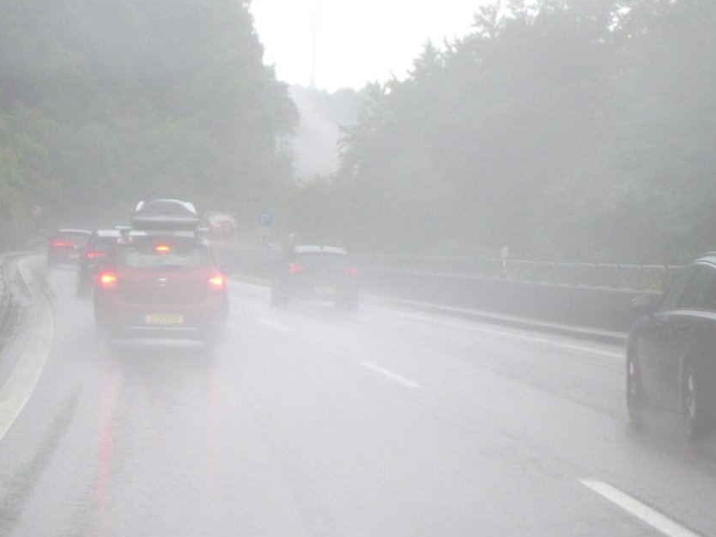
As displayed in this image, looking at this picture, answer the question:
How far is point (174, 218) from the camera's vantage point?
36407 millimetres

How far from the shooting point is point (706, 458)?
20521 millimetres

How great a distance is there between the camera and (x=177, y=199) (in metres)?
36.4

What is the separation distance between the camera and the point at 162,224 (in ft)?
122
